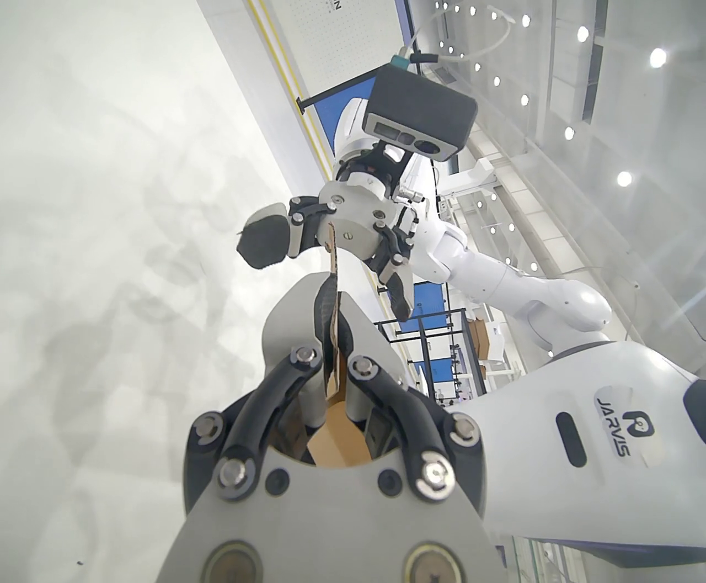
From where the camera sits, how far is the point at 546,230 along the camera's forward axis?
4551 millimetres

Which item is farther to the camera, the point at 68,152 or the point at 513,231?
the point at 513,231

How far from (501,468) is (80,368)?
51.7 centimetres

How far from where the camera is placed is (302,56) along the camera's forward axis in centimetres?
227.8

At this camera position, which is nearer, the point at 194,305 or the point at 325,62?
the point at 194,305

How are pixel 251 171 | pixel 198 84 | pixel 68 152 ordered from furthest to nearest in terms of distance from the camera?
pixel 251 171, pixel 198 84, pixel 68 152

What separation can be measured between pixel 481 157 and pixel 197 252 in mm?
6651

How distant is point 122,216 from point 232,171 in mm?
212

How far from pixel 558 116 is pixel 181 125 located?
563.3cm

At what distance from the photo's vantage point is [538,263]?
466.5 cm

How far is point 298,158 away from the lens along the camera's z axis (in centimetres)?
232.3

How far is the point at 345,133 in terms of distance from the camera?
291 mm

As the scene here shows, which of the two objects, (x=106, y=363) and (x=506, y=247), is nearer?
(x=106, y=363)

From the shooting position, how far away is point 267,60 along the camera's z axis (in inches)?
81.81

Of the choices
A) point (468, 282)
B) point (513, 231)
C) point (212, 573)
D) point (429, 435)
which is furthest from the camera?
point (513, 231)

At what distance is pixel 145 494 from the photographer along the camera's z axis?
0.200 metres

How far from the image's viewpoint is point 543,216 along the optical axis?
462.9 centimetres

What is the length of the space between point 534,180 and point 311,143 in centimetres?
439.9

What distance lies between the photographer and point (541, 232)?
180.17 inches

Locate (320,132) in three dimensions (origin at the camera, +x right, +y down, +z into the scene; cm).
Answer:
(-17.6, -171.4, 272.5)

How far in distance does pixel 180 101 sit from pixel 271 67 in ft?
8.220

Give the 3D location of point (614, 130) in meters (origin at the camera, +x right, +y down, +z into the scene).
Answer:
(3.542, -2.119, 3.023)

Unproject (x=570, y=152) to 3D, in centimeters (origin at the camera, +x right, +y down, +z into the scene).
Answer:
(361.2, -223.4, 384.6)
